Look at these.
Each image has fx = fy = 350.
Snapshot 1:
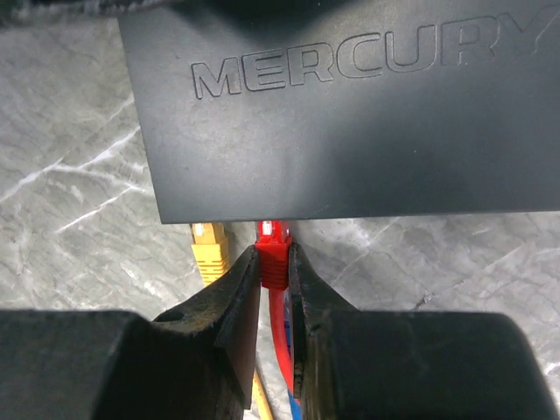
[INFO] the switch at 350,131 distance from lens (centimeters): 10.7
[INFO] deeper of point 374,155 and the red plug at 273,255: red plug at 273,255
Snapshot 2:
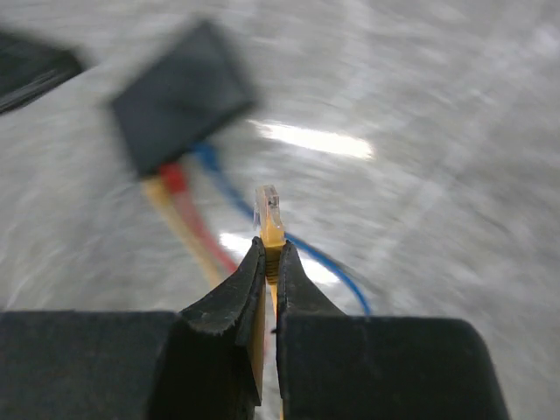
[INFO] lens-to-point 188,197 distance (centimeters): 35.9
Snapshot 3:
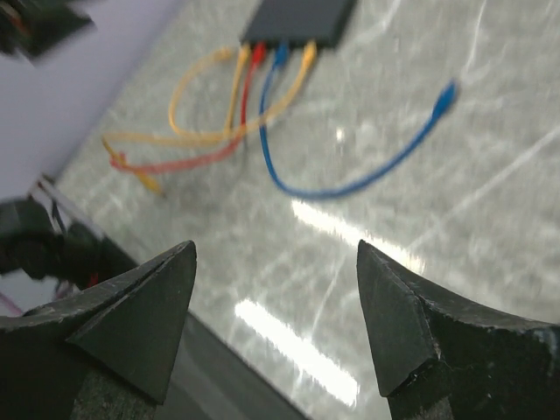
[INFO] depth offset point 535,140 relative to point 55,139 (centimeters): -35.9
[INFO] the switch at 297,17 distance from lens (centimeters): 49.4
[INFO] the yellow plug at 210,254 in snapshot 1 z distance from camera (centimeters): 14.3
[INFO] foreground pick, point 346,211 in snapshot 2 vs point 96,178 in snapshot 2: point 346,211 in snapshot 2
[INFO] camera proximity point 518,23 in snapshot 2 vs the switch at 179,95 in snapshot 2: point 518,23 in snapshot 2
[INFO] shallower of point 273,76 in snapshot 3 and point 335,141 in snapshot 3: point 335,141 in snapshot 3
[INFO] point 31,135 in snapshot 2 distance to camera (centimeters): 44.1
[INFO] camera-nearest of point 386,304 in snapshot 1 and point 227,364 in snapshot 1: point 227,364 in snapshot 1
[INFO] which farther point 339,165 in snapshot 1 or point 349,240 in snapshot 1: point 349,240 in snapshot 1
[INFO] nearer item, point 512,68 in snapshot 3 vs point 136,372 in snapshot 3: point 136,372 in snapshot 3
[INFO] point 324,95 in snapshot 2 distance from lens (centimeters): 30.1
